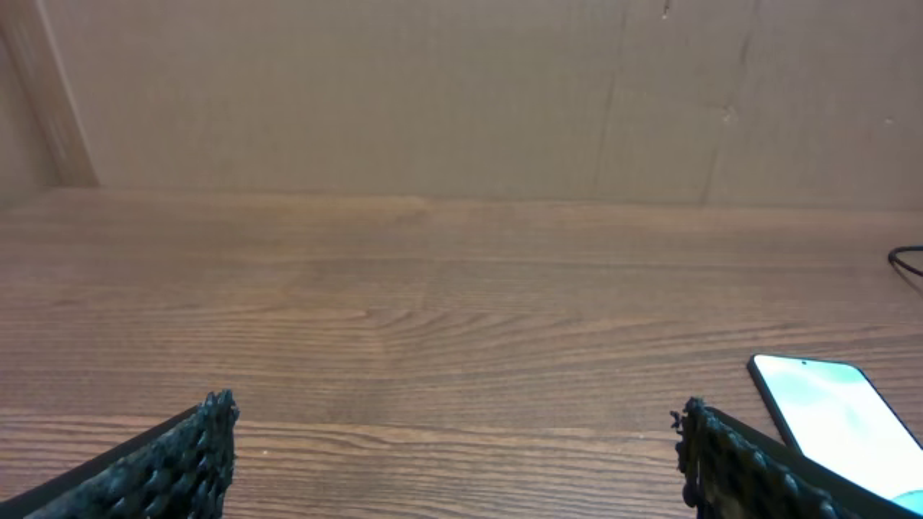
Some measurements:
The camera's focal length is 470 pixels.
forward distance from the gripper tips along the tool axis to the phone	6 inches
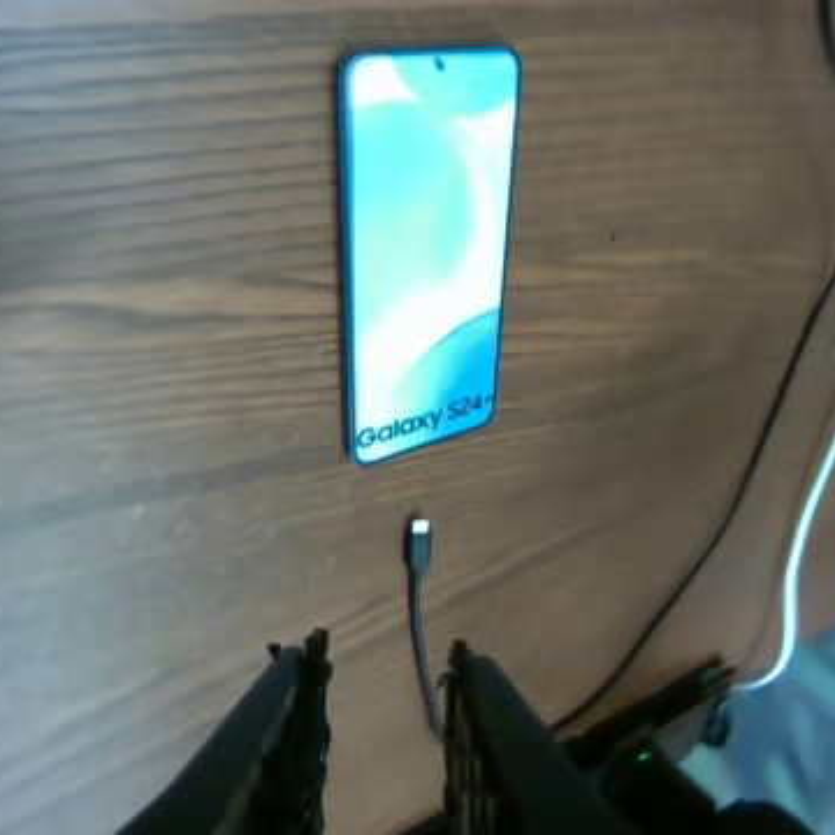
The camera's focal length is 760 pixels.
forward distance from the gripper tips along the tool axis to the phone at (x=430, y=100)	8 inches
